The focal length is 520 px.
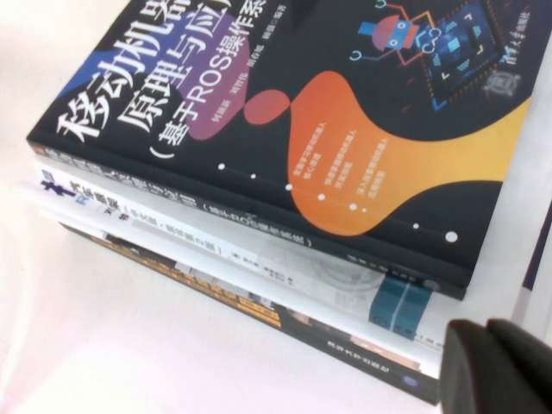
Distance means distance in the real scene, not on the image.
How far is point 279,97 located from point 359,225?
0.288ft

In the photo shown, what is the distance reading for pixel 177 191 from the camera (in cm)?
26.2

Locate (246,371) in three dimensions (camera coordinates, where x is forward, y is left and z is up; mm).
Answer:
(305, 16, -89)

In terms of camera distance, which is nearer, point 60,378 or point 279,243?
point 279,243

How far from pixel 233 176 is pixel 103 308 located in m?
0.144

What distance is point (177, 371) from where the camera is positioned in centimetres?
31.1

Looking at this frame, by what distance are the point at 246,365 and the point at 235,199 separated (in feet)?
0.361

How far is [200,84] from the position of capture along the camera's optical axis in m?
0.290

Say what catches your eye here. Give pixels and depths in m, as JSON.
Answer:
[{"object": "white-spined book", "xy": [223, 251], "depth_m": 0.263}, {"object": "dark-spined book", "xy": [260, 316], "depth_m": 0.306}]

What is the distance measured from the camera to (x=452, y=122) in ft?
0.812

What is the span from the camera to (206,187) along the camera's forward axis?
25.7 cm

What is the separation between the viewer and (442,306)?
0.724 feet

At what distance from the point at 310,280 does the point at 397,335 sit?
4.4 centimetres

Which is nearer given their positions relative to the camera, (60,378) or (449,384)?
(449,384)

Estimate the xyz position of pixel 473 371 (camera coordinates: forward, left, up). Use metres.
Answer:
(0.092, -0.035, -0.027)

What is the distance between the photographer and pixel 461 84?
258 millimetres

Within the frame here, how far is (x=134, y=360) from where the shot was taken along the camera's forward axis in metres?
0.319

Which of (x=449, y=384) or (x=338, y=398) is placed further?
(x=338, y=398)
